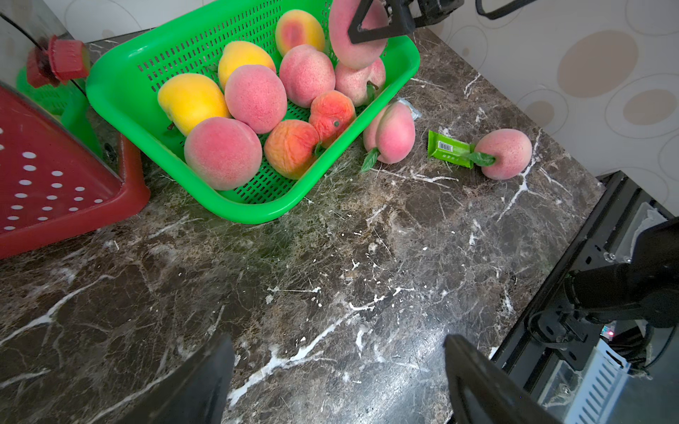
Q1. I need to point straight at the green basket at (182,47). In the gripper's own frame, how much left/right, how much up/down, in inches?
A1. left: 7.8 / up: 4.9

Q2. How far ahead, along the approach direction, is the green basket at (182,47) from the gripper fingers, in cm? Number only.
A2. 30.0

